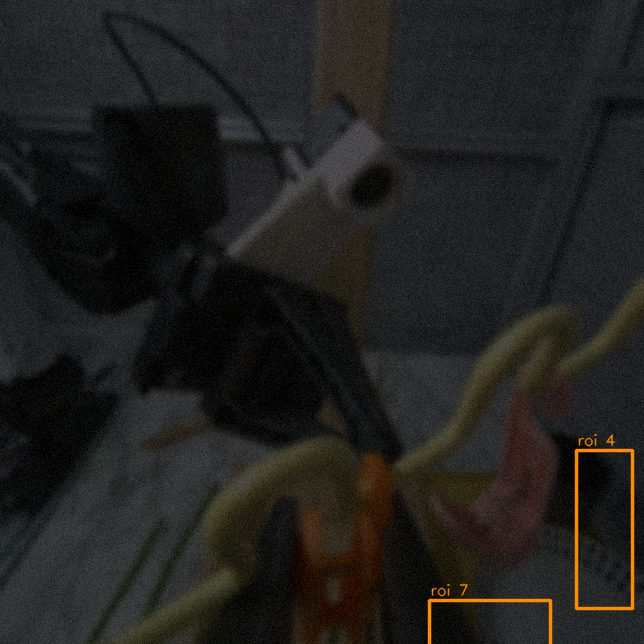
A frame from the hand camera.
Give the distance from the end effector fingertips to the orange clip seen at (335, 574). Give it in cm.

I'd put it at 2.1 cm.

